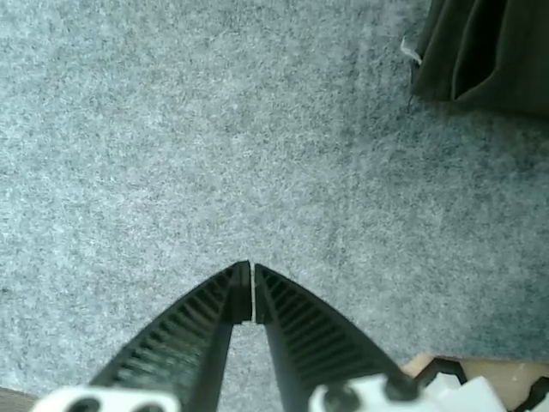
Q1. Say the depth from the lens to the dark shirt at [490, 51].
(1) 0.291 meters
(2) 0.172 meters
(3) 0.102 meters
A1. 2

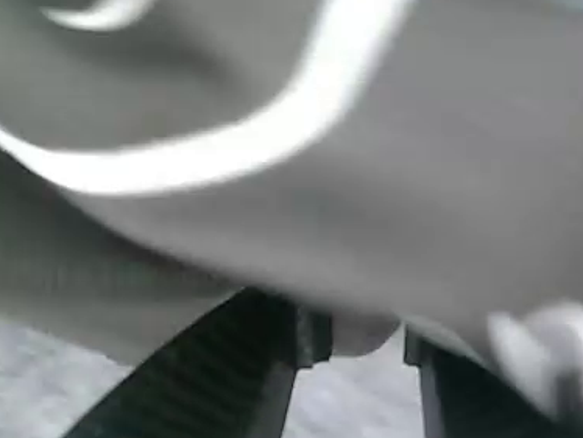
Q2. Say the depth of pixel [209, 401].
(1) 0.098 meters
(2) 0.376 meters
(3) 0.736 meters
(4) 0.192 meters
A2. 1

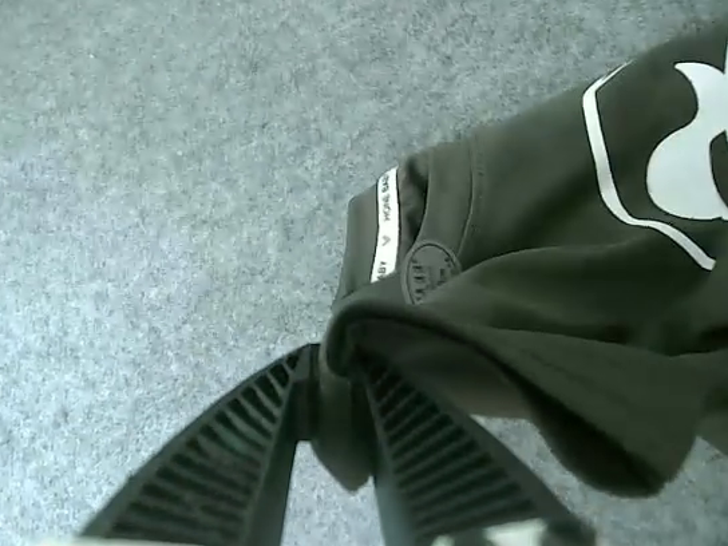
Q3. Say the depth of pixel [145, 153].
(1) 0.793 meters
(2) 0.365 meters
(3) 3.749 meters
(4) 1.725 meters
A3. 2

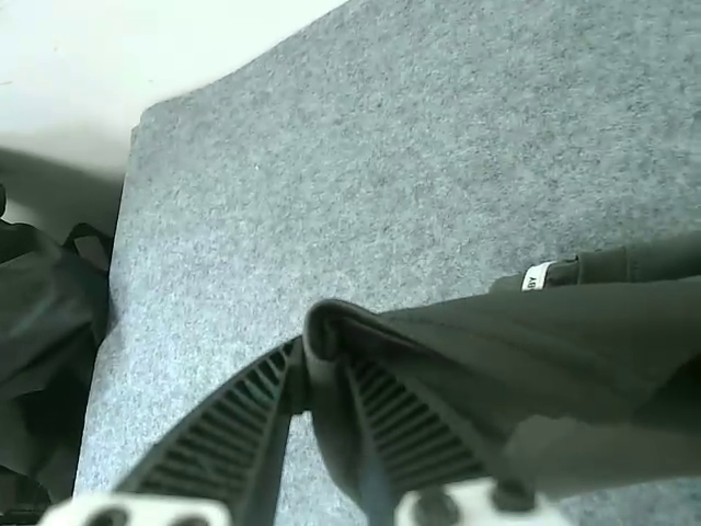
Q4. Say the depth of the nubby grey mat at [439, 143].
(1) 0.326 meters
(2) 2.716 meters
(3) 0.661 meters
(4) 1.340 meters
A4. 1

